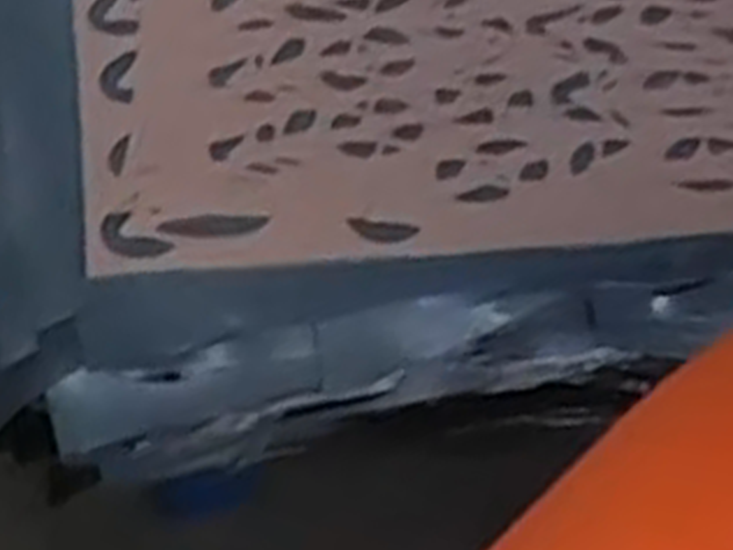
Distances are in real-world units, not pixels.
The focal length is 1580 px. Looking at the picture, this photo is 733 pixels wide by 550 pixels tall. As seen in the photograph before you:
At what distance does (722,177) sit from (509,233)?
0.631 ft

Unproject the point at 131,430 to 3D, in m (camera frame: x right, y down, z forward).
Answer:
(-0.208, 0.137, 1.388)

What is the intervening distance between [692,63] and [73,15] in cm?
58.2

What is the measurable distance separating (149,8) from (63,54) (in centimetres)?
9.4

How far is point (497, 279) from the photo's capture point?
1.365 metres

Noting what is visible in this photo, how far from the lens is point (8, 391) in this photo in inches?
56.07

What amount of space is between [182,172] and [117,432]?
0.237 meters

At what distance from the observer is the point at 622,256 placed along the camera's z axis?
1.375 m

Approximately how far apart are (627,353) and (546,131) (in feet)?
0.685

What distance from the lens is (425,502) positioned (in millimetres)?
1564

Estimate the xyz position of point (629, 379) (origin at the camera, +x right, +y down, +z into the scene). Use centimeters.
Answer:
(23.8, 9.5, 144.5)

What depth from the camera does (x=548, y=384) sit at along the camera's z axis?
4.701 feet

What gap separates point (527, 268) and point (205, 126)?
1.028 feet

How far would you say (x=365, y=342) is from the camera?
4.507 ft

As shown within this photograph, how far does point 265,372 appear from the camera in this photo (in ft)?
4.518

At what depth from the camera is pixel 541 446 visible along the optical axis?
1.505 metres

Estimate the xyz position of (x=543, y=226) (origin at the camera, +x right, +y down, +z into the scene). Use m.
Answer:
(0.152, -0.042, 1.369)

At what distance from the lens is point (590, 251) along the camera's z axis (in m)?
1.373
